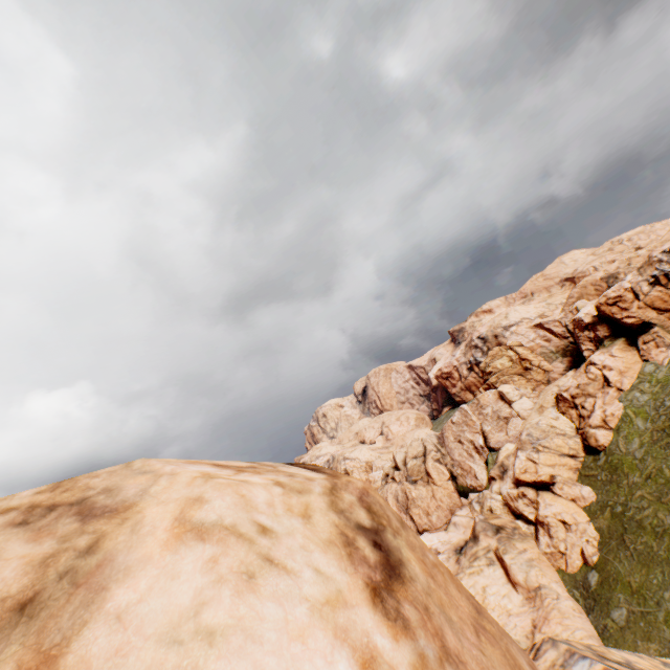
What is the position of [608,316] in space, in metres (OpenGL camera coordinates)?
(25.14, 1.68, -30.77)

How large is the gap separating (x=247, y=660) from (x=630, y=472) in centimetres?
3129

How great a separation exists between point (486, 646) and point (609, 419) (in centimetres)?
3283

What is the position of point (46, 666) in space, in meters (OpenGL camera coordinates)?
(-0.96, -1.10, -1.11)

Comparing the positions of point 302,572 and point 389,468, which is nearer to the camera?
point 302,572

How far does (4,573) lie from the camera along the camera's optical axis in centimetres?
140

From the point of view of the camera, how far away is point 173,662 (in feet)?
3.72

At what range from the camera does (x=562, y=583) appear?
22.8 metres

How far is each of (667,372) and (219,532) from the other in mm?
34985

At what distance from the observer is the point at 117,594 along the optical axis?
1.33 metres

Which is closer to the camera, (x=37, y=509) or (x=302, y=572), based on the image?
(x=302, y=572)

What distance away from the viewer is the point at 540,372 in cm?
3875

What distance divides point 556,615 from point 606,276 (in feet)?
105

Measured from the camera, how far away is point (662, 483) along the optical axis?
68.4 feet

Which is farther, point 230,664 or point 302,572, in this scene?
point 302,572

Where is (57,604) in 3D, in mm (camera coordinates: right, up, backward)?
(-1070, -1037, -1289)

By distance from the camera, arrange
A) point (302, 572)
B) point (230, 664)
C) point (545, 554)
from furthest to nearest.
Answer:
1. point (545, 554)
2. point (302, 572)
3. point (230, 664)

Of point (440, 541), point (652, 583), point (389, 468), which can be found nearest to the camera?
point (652, 583)

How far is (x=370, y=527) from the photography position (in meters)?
2.20

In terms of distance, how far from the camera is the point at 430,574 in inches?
82.4

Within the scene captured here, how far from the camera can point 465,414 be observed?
3869cm

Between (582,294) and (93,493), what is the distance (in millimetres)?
45660

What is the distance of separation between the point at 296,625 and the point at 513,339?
4749cm
